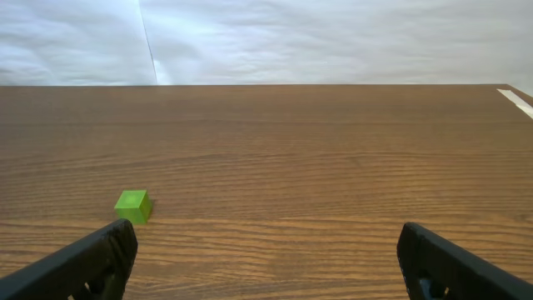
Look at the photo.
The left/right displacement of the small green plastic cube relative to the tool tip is 0.14 m left.
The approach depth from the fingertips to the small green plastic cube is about 0.15 m.
